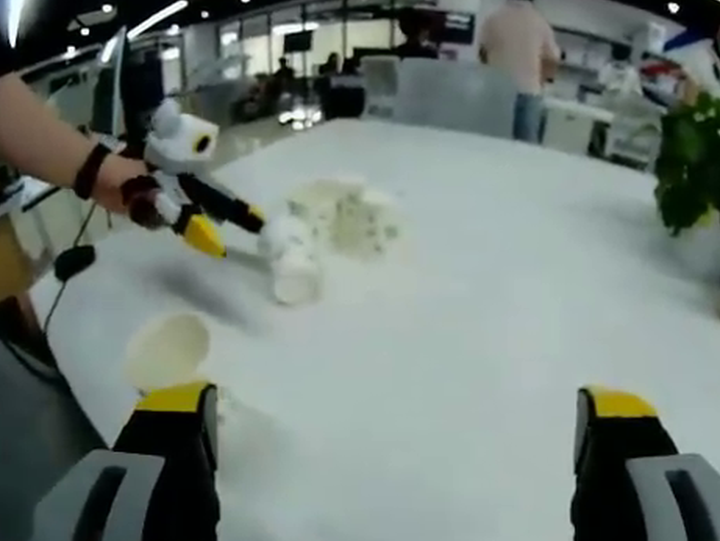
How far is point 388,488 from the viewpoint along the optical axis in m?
0.202

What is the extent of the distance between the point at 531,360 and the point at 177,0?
637.0 cm

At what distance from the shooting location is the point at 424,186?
0.637 m

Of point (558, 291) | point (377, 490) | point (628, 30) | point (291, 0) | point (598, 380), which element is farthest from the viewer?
point (291, 0)

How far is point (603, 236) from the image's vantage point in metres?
0.464

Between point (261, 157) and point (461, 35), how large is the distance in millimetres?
2683

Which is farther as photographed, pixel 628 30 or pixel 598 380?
pixel 628 30

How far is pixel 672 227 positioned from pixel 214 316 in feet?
2.269

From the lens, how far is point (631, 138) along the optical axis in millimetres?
1815

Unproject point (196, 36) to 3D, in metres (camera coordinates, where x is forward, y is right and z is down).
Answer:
(4.240, -3.033, -3.978)

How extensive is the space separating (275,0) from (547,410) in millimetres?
6465

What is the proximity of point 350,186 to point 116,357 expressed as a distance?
1.210ft

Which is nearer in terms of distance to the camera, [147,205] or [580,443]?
[580,443]

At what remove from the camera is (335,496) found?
0.199 m

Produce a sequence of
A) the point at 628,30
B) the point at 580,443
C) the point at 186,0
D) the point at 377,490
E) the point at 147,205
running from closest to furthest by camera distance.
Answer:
1. the point at 580,443
2. the point at 377,490
3. the point at 147,205
4. the point at 628,30
5. the point at 186,0

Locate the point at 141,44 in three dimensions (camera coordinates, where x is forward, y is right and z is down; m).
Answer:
(3.837, -3.990, -3.769)

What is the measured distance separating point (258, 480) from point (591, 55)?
5.237 m

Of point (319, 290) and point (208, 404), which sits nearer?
point (208, 404)

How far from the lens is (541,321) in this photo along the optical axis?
1.069ft

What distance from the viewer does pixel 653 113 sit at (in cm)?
176.6

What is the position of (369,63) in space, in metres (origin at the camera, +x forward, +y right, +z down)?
(1.971, 0.037, -1.421)

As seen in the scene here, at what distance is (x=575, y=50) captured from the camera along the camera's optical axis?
3.087 meters

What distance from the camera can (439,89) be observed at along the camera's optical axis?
1056 millimetres
